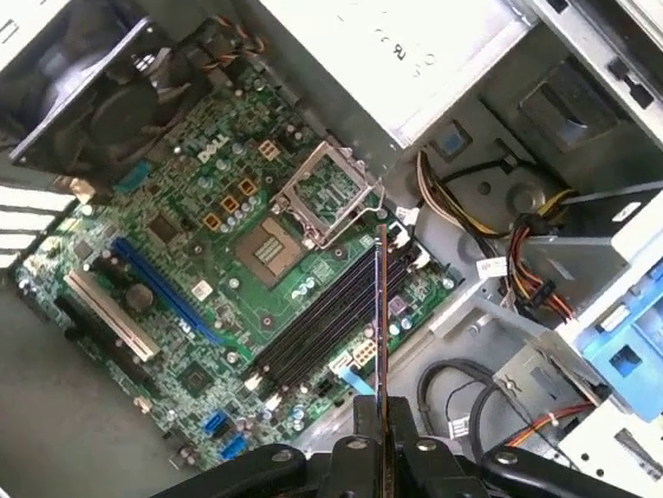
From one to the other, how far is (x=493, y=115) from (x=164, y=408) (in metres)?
0.34

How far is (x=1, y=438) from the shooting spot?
260mm

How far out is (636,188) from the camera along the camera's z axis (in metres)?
0.23

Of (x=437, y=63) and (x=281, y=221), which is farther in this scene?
(x=281, y=221)

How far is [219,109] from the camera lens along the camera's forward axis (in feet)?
1.17

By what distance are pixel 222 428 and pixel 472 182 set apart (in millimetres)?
267

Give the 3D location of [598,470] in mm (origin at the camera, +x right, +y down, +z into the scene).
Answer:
(122, 101, 202)

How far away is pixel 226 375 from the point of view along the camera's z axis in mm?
359

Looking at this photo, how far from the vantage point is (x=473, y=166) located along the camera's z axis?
35.3cm

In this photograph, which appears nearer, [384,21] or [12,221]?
[384,21]

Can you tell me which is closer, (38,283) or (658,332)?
(658,332)

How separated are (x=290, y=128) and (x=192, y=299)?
5.84 inches

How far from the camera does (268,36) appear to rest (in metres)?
0.26

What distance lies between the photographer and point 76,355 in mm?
357

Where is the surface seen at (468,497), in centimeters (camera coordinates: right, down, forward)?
(2.7, 4.8, 8.7)

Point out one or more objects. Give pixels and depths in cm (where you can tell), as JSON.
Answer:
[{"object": "blue drive bracket", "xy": [662, 334], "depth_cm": 19.6}, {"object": "ram", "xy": [381, 321]}]

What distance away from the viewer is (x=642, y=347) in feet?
0.63

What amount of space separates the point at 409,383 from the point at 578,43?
26.4 cm
